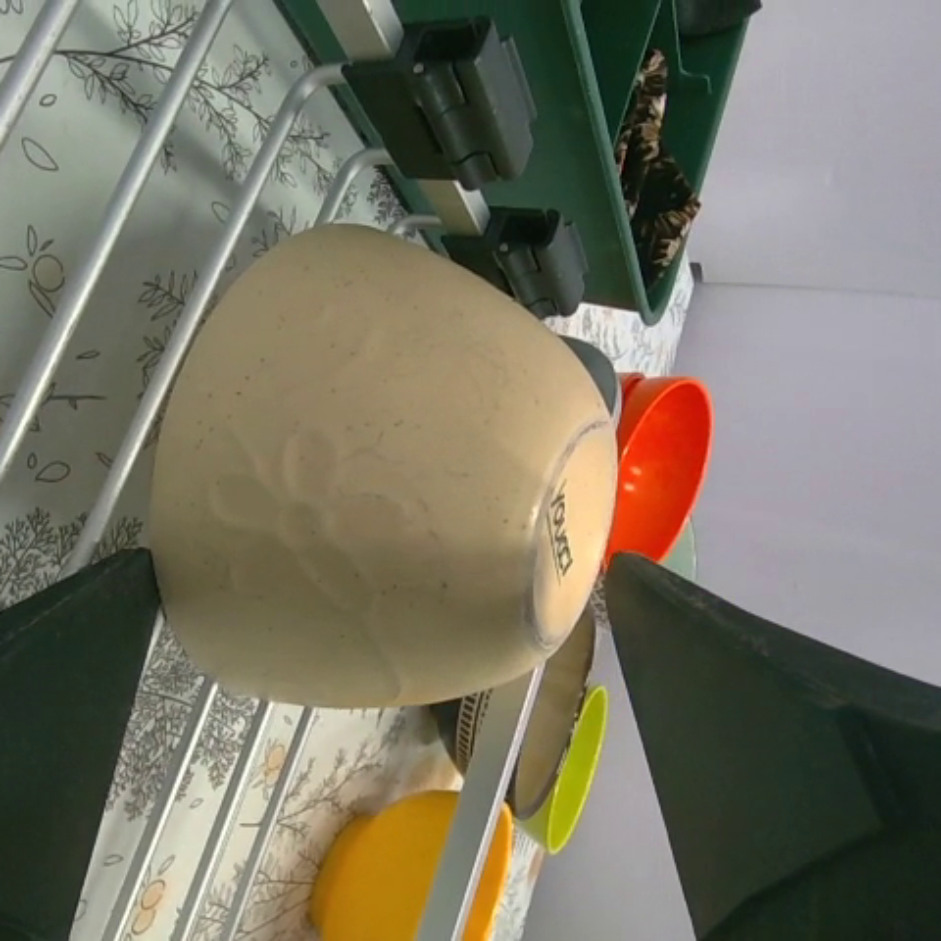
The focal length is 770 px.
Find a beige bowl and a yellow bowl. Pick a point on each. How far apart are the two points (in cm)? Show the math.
Beige bowl: pixel (383, 508), depth ≈ 13.0 cm
Yellow bowl: pixel (377, 871), depth ≈ 31.0 cm
Offset in the image plane ≈ 15.4 cm
Depth offset = 31.0 − 13.0 = 18.0 cm
Distance = √(offset in the image plane² + depth offset²) = √(15.4² + 18.0²) = 23.7 cm
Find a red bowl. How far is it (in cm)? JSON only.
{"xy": [665, 422], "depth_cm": 41.3}
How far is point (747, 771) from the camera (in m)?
0.09
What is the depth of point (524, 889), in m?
0.68
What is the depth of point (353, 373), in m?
0.13
